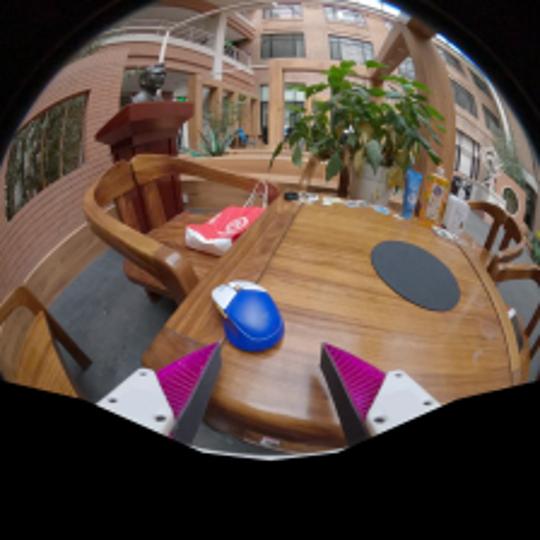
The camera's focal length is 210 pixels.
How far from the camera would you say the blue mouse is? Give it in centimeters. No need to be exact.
22 cm, roughly.
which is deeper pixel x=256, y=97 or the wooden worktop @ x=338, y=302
That would be pixel x=256, y=97.
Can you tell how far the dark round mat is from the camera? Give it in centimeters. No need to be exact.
The dark round mat sits about 32 cm away.
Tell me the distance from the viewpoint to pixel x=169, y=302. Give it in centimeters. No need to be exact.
It's 101 cm away.
